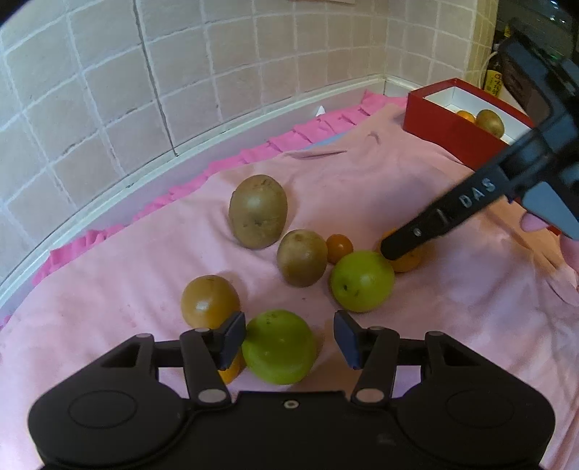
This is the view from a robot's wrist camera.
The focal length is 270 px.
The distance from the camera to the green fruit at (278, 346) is 146mm.
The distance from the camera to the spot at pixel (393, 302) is 205mm.
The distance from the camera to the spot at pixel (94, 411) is 43mm.
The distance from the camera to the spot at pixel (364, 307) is 187mm.
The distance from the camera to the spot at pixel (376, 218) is 260mm.
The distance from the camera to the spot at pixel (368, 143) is 321mm.
